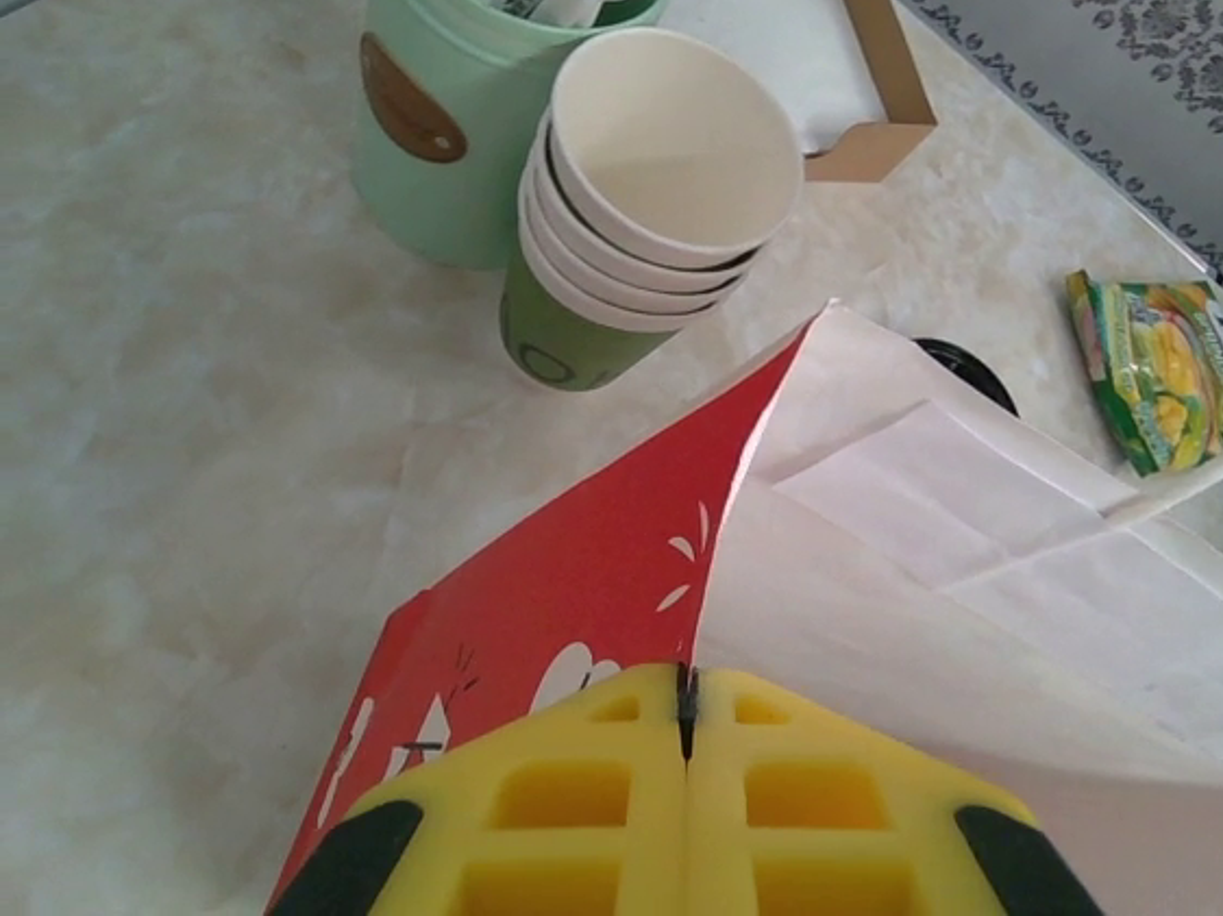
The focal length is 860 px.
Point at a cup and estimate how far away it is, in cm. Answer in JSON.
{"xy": [675, 153], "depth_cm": 30.6}
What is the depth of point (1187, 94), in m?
0.637
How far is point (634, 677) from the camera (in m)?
0.087
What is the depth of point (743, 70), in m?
0.299
